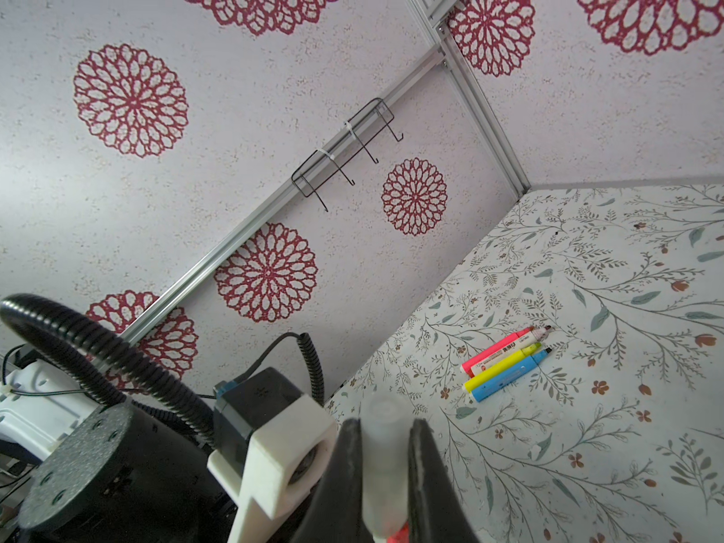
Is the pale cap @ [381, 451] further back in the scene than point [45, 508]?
no
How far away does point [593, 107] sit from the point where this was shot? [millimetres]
about 486mm
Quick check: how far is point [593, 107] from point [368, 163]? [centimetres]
about 42.9cm
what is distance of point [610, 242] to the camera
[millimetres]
about 433mm
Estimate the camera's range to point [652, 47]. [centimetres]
about 37.0cm
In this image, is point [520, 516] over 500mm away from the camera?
no
